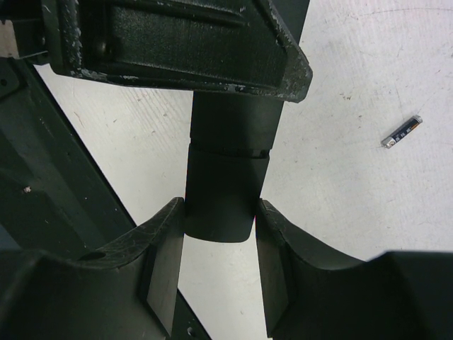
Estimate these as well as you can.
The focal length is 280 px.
Q1. Does aligning the hand with the dark grey battery at pixel <415, 120> involve moving right?
A1. Yep

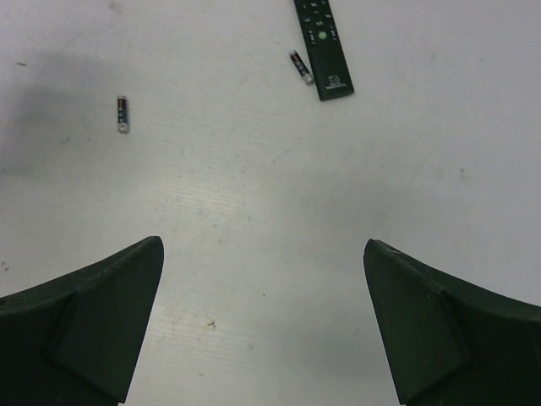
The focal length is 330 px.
Q2. Does aligning the hand with the remote at pixel <325, 54> involve moving right?
A2. Yep

